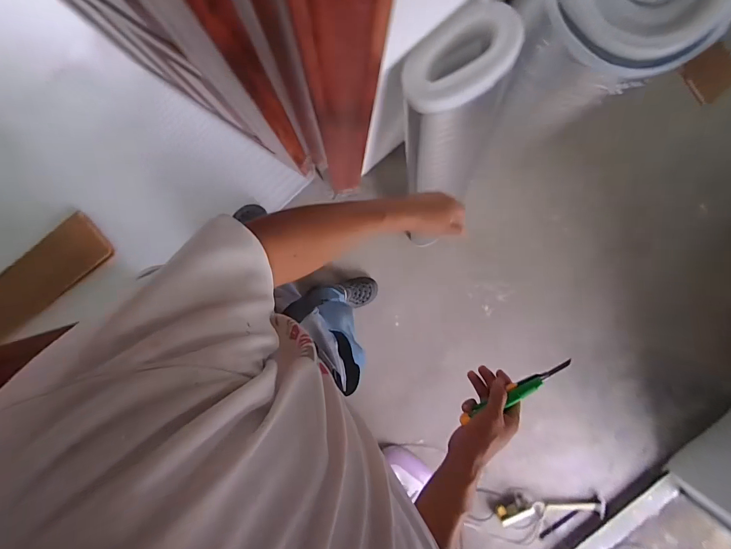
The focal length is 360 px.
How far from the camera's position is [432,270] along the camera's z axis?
1.660 meters

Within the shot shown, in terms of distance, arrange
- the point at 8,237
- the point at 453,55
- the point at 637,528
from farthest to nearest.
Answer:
the point at 637,528 > the point at 8,237 > the point at 453,55

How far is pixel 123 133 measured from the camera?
4.782 ft

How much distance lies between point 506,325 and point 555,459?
0.679m

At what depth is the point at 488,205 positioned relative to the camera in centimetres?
156.5

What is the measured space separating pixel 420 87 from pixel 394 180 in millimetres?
911

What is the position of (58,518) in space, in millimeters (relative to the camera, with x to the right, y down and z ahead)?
(-87, 69, 103)

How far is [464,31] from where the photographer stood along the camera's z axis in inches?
21.92

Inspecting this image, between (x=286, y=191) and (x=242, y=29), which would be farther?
(x=286, y=191)

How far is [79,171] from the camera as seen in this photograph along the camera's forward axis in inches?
54.71

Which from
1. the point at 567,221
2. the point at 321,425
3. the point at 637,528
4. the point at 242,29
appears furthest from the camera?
the point at 637,528

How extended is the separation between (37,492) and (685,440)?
230.2 centimetres

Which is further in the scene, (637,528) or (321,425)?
(637,528)

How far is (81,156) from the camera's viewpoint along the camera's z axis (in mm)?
1381

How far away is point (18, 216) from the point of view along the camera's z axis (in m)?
1.285

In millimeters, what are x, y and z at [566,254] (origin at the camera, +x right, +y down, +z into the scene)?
(930, -93, 1670)

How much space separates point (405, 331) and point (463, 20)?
1308mm

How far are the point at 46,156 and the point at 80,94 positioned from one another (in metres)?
0.261

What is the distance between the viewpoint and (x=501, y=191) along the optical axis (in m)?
1.583

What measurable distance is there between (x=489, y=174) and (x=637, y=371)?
108.1cm

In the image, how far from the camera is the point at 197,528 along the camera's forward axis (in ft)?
0.404

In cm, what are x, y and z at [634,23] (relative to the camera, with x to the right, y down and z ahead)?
(39.1, -36.4, 52.3)

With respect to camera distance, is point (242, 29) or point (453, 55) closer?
point (242, 29)
